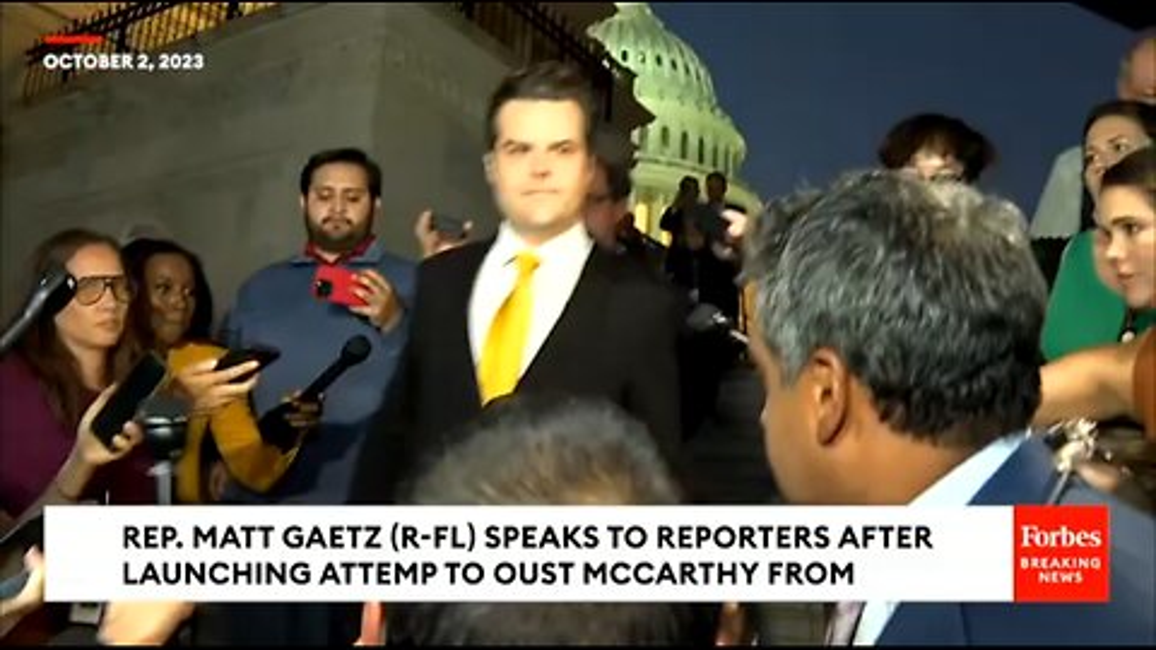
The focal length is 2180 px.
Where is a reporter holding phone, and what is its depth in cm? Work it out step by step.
Position in the image: (198, 376)
Edge pixels: (145, 239), (254, 489)
Size in pixels = sqrt((254 - 145)**2 + (489 - 239)**2) = 273 px
True size ~ 44.6 cm
Depth = focal length * true size / size in pixels = 2180 * 44.6 / 273 = 356.1 cm
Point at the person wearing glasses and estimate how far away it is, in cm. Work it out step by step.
Position in the image: (938, 148)
Edge pixels: (882, 143), (993, 157)
Size in pixels = sqrt((993 - 882)**2 + (157 - 143)**2) = 112 px
True size ~ 19.0 cm
Depth = focal length * true size / size in pixels = 2180 * 19.0 / 112 = 369.8 cm
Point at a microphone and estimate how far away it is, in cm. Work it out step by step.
Position in the image: (311, 393)
Edge pixels: (266, 441), (367, 340)
Size in pixels = sqrt((367 - 266)**2 + (441 - 340)**2) = 143 px
True size ~ 23.4 cm
Depth = focal length * true size / size in pixels = 2180 * 23.4 / 143 = 356.7 cm
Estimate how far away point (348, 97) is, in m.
3.839
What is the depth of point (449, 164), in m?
3.680
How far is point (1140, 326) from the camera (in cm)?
346.8
